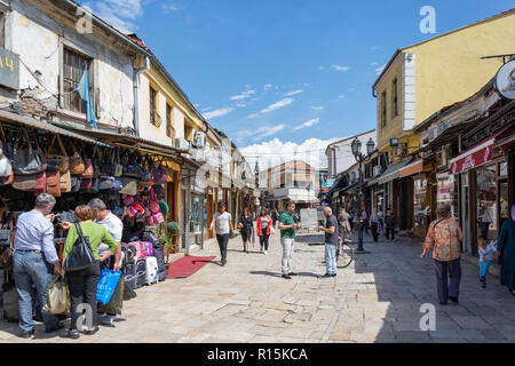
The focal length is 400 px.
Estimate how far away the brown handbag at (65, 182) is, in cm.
618.8
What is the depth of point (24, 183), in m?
5.51
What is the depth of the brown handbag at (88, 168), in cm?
671.9
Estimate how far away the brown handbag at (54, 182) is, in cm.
589.5
